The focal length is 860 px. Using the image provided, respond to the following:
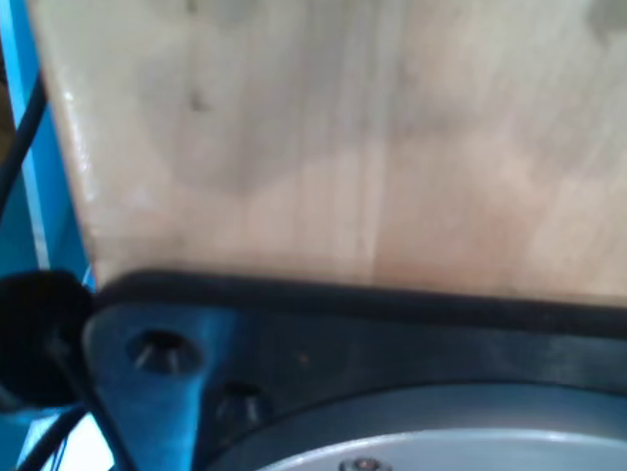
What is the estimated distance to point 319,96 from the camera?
10.9cm

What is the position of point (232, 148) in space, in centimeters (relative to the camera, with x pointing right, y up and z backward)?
(-1.1, 1.1, -11.6)

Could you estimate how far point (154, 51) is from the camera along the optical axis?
4.19 inches

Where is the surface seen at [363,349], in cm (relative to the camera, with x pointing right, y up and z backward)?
(0.8, -1.8, -13.2)

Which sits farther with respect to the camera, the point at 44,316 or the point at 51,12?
the point at 44,316

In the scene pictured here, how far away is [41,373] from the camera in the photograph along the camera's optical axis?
14.2 cm

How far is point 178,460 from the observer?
156 millimetres

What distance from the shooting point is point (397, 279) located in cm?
13.1

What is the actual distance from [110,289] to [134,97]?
35mm

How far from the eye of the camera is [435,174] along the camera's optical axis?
11.6cm

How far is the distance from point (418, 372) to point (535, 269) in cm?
2.4

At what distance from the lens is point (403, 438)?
13.2 cm

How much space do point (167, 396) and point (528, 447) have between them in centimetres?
5.9

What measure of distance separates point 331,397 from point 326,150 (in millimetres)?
44

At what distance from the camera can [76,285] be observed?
148 millimetres

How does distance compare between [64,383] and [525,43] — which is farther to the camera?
[64,383]

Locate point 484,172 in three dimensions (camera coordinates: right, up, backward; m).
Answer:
(0.023, 0.008, -0.116)

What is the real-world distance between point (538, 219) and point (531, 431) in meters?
0.033

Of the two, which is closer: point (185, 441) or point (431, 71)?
point (431, 71)

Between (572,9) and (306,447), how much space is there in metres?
0.076

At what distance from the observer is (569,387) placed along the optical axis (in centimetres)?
13.1
